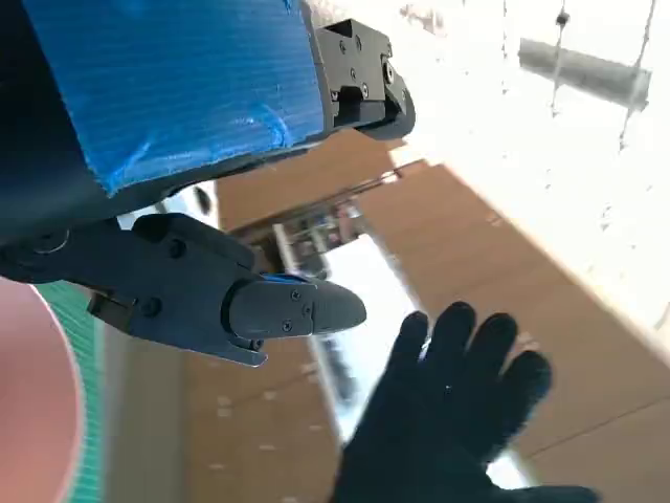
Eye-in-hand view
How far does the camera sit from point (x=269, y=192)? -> about 4265 mm
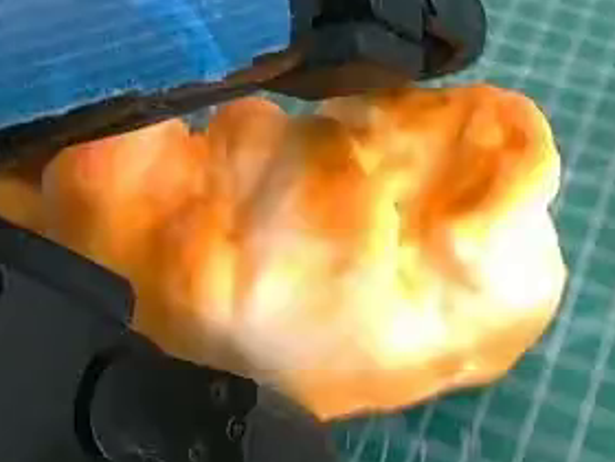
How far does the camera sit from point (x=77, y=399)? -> about 92 mm
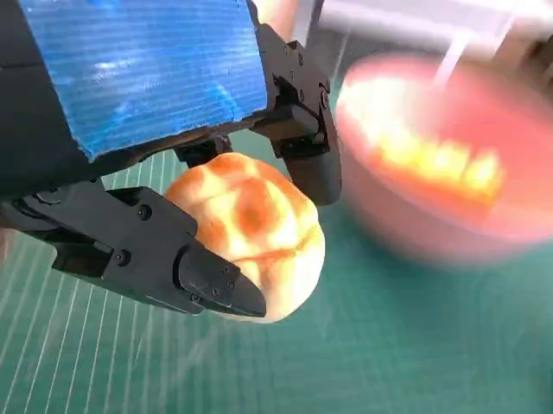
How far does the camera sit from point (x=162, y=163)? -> about 329 mm
